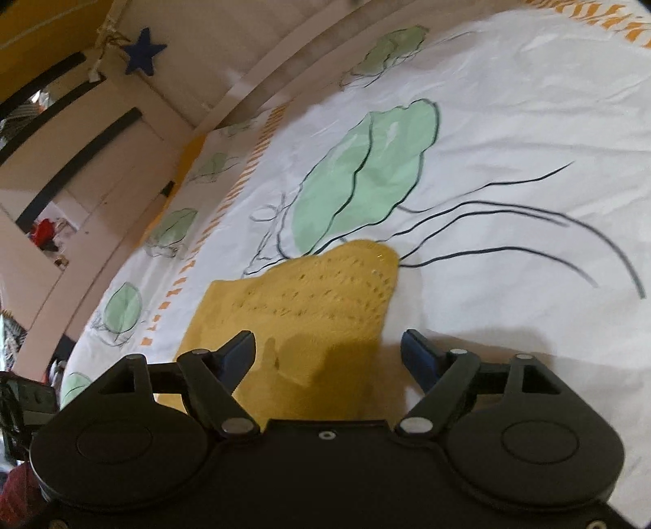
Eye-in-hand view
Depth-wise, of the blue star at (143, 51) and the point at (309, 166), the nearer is the point at (309, 166).
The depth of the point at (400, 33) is 62.2 cm.
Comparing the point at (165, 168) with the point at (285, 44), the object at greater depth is the point at (165, 168).
